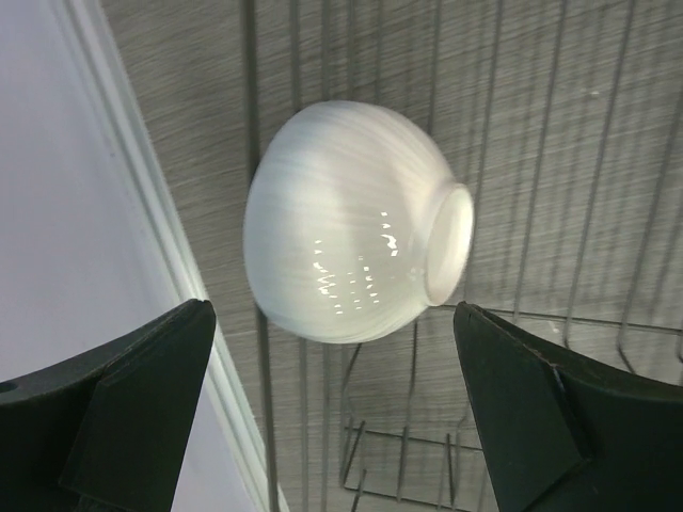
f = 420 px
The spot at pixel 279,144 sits 17 centimeters from the camera.
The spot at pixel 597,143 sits 24 centimeters from the camera.
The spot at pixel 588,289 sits 26 centimeters from the camera.
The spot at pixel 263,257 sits 16 centimeters from the camera.
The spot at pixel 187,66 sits 27 centimeters from the camera.
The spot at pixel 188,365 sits 12 centimeters from the camera.
